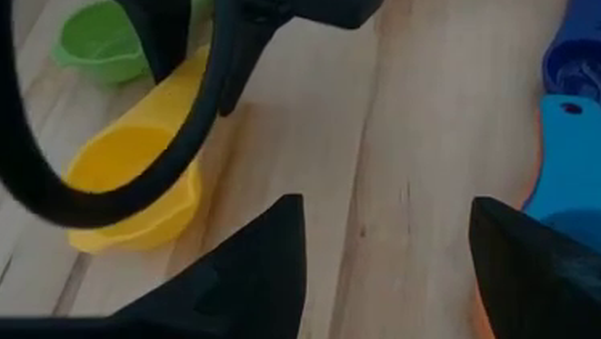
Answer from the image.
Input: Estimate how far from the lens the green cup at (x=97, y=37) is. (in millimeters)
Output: It's about 361 millimeters away.
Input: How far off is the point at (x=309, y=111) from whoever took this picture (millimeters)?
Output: It's 328 millimeters away.
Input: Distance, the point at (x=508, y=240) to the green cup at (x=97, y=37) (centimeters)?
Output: It's about 34.0 centimeters.
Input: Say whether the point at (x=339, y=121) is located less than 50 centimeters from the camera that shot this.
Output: Yes.
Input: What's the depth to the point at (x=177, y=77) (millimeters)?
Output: 294 millimeters from the camera.
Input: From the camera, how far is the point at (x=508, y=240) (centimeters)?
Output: The depth is 8.5 centimeters.
